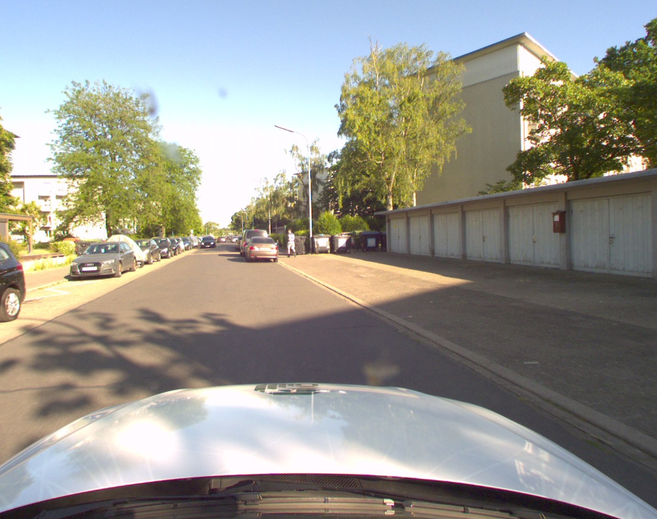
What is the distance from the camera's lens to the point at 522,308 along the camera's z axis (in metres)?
7.80

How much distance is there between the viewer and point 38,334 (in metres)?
6.02

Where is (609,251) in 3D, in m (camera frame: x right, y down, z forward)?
(8.07, -0.28, 12.56)

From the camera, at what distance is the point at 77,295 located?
10.3 metres

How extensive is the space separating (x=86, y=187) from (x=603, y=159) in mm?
39443

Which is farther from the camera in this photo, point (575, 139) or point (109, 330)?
point (575, 139)

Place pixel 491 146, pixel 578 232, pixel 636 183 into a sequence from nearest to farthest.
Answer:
pixel 636 183 < pixel 578 232 < pixel 491 146

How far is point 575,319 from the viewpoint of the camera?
6.88m

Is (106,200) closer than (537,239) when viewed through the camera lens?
No

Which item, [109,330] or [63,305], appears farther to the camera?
[63,305]

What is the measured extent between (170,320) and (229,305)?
170 cm

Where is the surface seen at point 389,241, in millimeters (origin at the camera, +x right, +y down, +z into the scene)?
(3983, -1281, 27488)

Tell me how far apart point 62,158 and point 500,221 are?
1582 inches

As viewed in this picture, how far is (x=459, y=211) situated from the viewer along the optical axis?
1931 cm

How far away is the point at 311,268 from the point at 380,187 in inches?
727

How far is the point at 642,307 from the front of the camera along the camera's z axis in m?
8.01

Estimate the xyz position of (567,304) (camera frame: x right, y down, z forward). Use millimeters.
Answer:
(4467, 814, 8163)

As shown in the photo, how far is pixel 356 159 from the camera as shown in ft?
109

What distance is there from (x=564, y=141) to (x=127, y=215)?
35624mm

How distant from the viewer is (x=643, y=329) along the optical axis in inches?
243

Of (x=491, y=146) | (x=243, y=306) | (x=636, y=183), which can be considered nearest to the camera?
(x=243, y=306)

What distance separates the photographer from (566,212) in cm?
1367

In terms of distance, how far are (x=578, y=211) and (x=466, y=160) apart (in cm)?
2368
